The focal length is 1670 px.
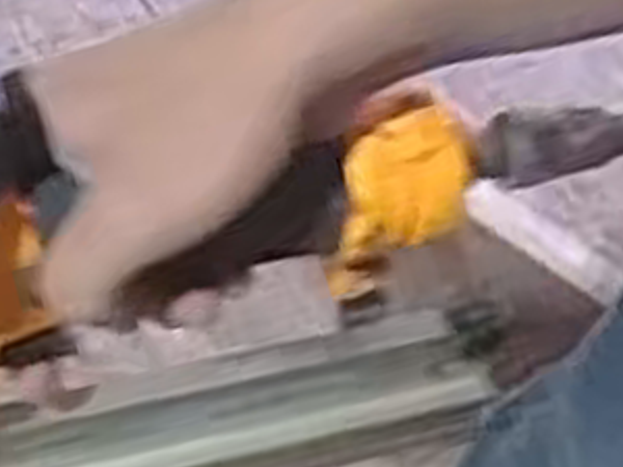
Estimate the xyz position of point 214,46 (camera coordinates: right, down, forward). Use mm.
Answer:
(-25, -49, 437)

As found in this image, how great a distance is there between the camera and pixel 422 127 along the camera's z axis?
0.49 m

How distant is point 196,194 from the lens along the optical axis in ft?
1.42

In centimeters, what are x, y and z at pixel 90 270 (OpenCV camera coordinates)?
(-5.8, 1.0, 43.2)

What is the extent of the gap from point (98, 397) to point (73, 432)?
16 millimetres

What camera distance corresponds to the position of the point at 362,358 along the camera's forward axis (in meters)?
0.57

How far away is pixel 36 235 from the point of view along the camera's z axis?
1.470 ft

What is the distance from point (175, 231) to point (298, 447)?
0.17 metres

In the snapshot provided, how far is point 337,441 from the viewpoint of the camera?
0.58 m

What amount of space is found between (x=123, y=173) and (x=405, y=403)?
7.58 inches

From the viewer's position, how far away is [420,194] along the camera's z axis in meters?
0.48

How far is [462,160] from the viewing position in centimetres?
49.0

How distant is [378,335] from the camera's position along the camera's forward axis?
569 mm

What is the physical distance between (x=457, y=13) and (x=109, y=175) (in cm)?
10.0

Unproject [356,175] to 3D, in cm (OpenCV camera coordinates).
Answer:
(1.3, -1.7, 47.9)

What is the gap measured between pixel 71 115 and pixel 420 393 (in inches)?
8.01

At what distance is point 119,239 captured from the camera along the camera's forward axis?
431 mm
